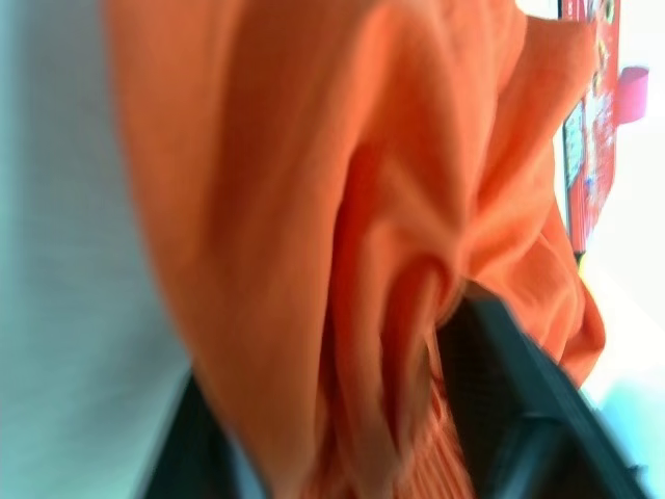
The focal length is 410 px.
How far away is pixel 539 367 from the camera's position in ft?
0.21

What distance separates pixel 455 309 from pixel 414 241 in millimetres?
14

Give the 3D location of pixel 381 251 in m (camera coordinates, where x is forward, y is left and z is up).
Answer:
(0.062, -0.008, 0.000)

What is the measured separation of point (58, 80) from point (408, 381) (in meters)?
0.08

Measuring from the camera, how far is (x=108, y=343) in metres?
0.07

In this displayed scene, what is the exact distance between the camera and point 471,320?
6.6 centimetres

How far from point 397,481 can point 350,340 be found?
1.11 inches

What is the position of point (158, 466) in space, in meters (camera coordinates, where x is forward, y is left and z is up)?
(0.057, 0.024, -0.031)

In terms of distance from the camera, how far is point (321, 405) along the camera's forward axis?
6.5 centimetres

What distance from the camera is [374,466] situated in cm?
6.8

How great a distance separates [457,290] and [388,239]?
1.6 cm

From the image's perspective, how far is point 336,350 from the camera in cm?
6.4

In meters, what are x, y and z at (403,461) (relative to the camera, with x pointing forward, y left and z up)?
(0.069, -0.013, -0.036)

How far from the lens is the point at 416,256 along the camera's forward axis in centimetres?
6.5

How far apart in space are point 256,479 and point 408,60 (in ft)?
0.22

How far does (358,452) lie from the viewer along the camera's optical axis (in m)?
0.07

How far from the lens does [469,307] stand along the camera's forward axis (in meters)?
0.07

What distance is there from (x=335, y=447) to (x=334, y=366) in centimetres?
1.4
